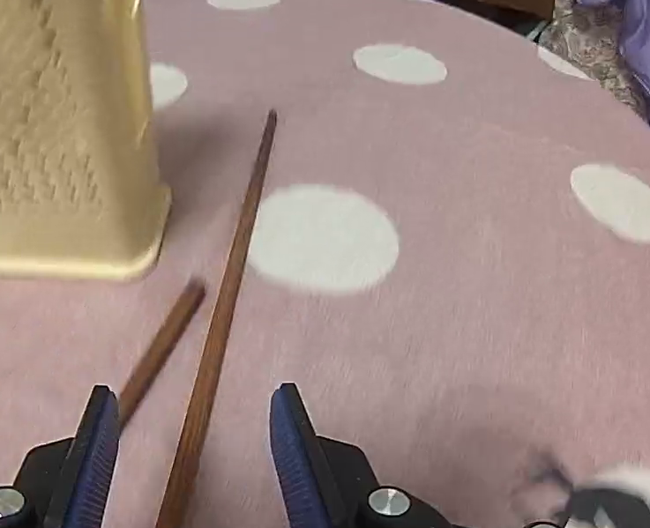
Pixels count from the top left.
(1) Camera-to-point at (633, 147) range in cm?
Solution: The point at (633, 147) sits about 33.3 centimeters away.
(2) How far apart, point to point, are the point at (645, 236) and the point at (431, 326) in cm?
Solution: Straight line: 15.5 centimeters.
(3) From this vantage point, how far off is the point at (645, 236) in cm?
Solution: 26.7 centimeters.
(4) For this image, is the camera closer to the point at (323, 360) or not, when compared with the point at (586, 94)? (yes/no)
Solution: yes
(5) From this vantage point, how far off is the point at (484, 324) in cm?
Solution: About 21.6 centimeters.
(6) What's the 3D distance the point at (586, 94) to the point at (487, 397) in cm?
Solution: My estimate is 30.2 centimeters.
